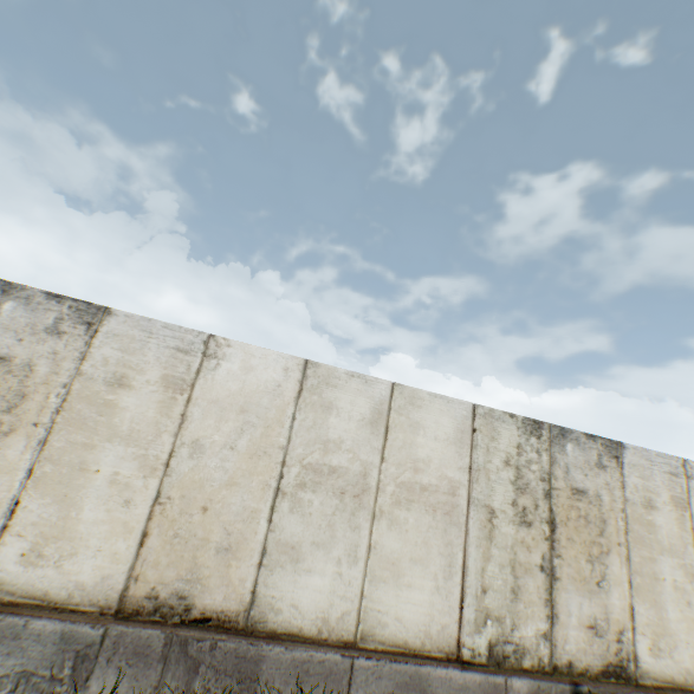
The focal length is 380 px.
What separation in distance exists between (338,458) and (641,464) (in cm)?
469

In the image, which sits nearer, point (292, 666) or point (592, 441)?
point (292, 666)

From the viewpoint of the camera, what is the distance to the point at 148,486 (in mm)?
4010

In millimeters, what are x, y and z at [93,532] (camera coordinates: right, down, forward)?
(-2519, 1849, 3778)

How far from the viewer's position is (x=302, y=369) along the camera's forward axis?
4807mm

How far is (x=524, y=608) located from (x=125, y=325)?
19.2 ft

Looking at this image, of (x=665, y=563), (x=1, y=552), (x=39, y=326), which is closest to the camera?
(x=1, y=552)

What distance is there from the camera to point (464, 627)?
176 inches

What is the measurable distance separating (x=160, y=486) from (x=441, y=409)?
3.51 metres

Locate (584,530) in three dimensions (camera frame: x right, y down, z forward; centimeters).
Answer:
(321, 249, 522)

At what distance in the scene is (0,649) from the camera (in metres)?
3.34

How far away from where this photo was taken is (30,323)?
4.13m

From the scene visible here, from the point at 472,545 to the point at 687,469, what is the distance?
398 cm

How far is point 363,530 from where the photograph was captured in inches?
176

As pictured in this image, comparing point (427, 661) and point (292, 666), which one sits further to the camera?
point (427, 661)

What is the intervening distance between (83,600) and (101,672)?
628mm

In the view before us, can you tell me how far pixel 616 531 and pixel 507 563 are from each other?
1813mm

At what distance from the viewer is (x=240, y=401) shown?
177 inches

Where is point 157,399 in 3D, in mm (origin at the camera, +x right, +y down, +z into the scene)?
(-2142, 593, 4264)

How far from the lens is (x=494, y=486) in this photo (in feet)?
16.6

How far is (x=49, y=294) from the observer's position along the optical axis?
168 inches

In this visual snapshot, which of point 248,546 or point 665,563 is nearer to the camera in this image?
point 248,546

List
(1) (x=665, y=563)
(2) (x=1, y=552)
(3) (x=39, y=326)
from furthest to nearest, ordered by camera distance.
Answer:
1. (1) (x=665, y=563)
2. (3) (x=39, y=326)
3. (2) (x=1, y=552)
